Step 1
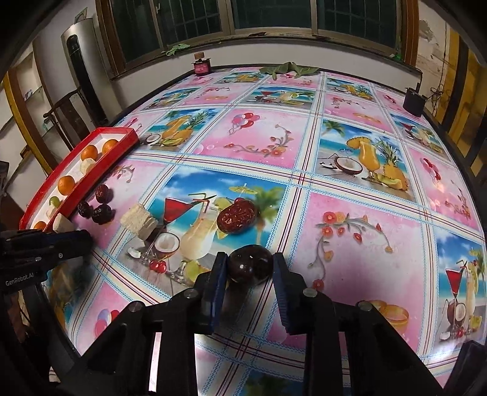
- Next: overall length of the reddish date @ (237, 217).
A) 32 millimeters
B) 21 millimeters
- A)
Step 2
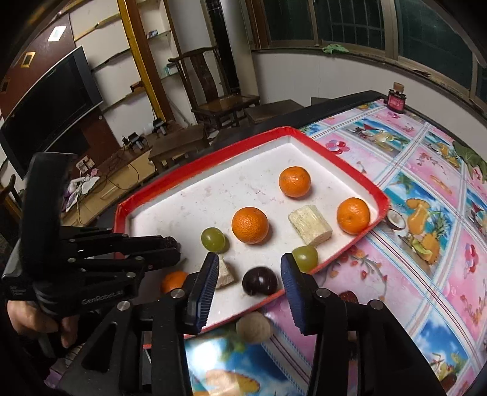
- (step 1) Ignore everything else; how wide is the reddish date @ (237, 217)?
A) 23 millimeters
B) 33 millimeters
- A)
